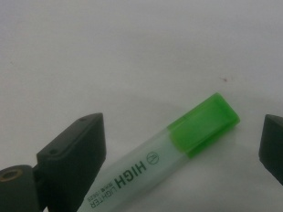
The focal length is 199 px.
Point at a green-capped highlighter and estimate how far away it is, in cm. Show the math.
Position in the image: (162, 159)
Endpoints: (140, 146), (163, 178)
Size in the image = √((163 − 140)² + (178 − 146)²) = 39 px
Real size ≈ 2.4 cm
Depth = focal length × real size ÷ size in the image = 199 × 2.4 ÷ 39 = 12.2 cm
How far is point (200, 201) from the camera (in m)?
0.122
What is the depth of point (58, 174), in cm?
6.2
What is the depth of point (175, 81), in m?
0.144
